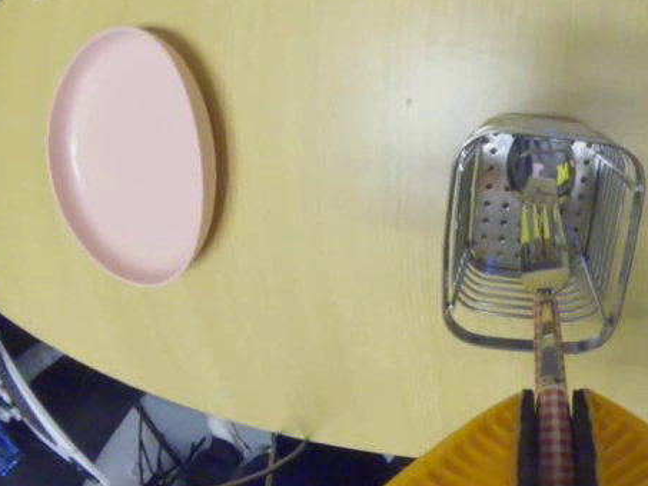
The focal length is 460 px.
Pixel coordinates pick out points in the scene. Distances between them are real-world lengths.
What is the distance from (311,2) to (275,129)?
9.8 centimetres

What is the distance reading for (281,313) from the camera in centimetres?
36.3

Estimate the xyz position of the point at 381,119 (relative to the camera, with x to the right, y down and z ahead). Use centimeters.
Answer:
(3.2, -8.5, 27.4)

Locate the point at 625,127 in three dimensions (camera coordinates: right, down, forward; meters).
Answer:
(0.166, -0.076, 0.210)

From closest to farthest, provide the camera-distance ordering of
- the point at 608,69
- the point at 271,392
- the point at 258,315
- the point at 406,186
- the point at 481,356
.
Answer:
the point at 608,69 → the point at 406,186 → the point at 481,356 → the point at 258,315 → the point at 271,392

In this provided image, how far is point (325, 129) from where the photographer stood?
0.292 m

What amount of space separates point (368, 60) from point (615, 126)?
0.519 ft

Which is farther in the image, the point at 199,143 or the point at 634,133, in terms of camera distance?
the point at 199,143

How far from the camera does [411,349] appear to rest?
1.074 feet

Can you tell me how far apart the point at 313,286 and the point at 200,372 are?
0.663 feet

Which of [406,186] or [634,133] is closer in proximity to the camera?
[634,133]

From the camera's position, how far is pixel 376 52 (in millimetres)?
261

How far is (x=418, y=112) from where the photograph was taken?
26.2cm

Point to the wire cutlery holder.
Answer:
(498, 230)

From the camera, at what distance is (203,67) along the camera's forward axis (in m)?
0.319

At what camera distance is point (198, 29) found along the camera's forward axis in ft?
1.020

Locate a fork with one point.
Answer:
(550, 349)

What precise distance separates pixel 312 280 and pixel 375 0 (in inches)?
8.58

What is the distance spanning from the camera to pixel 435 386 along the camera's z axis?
33.4cm
